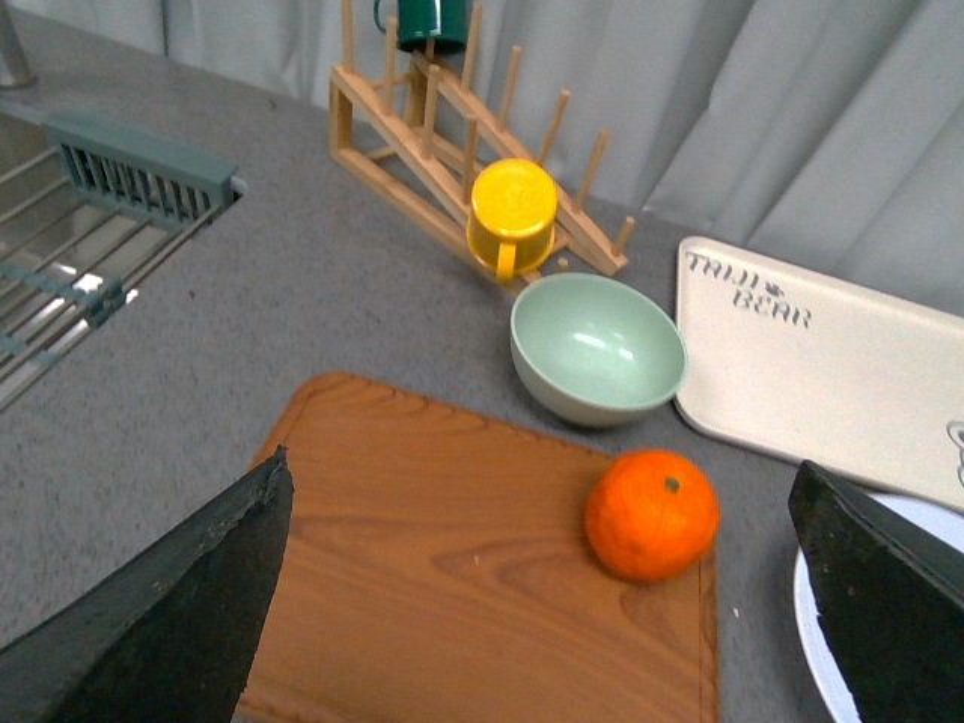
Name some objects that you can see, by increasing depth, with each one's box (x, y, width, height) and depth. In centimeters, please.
- orange fruit: [584, 450, 136, 131]; 32.8 cm
- brown wooden cutting board: [239, 374, 479, 349]; 35.3 cm
- yellow mug: [467, 158, 90, 125]; 46.3 cm
- light green bowl: [511, 273, 176, 153]; 50.2 cm
- white cutting board: [676, 236, 288, 275]; 55.9 cm
- wooden dish rack: [328, 0, 308, 280]; 66.4 cm

